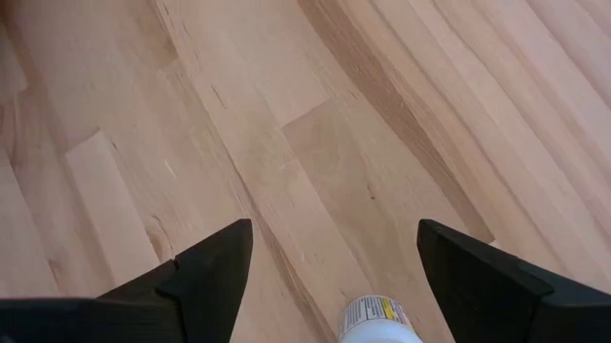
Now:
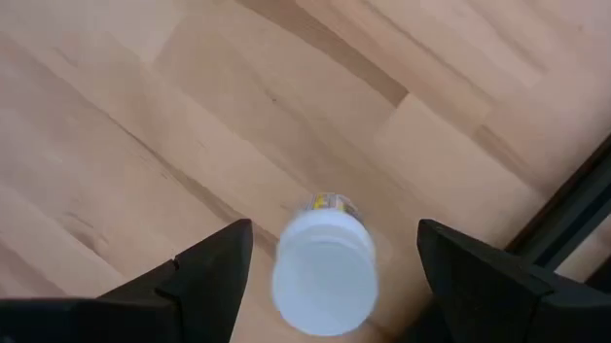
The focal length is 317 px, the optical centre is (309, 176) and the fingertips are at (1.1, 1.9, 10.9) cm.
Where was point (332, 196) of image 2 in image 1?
[396, 306]
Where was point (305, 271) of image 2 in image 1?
out of view
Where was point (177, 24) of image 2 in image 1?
[317, 105]
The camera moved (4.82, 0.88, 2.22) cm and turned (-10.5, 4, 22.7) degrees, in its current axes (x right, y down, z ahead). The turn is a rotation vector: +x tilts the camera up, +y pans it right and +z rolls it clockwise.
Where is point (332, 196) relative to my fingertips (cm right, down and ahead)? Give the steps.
Match in image 1: (396, 306)
Lens distortion: small
With the camera's turn undone = (396, 306) rotated by (10.5, -4, -22.7) degrees = (399, 206)
Disparity in x = 399 − 332 = 67 px
Pixels from centre = 399 − 309 = 90 px
Depth = (focal length × move right − pixels from centre × move ahead) ÷ disparity = (317 × 4.82 − 90 × 2.22) ÷ 67 = (1527.94 − 199.8) ÷ 67 = 1328.14 ÷ 67 = 19.8 cm
Right of the camera = (x − centre x) × depth ÷ focal length = (332 − 309) × 19.8 ÷ 317 = 1.4 cm
Down from the camera = (y − centre y) × depth ÷ focal length = (196 − 176) × 19.8 ÷ 317 = 1.2 cm
From the fingertips = (right, down, depth) − fingertips = (1.4, 1.2, 19.8) − (1.1, 1.9, 10.9) = (0.3, -0.7, 8.9) cm
Between the fingers? no
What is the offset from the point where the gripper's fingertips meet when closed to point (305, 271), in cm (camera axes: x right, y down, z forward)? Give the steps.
Match in image 1: out of view, so can't triangulate
Depth by eye ≈ 13.3 cm
Right of the camera = (x − centre x) × depth ÷ focal length = (305 − 309) × 13.3 ÷ 317 = -0.2 cm
Down from the camera = (y − centre y) × depth ÷ focal length = (271 − 176) × 13.3 ÷ 317 = 4.0 cm
From the fingertips = (right, down, depth) − fingertips = (-0.2, 4.0, 13.3) − (1.1, 1.9, 10.9) = (-1.3, 2.1, 2.4) cm
Between the fingers? no
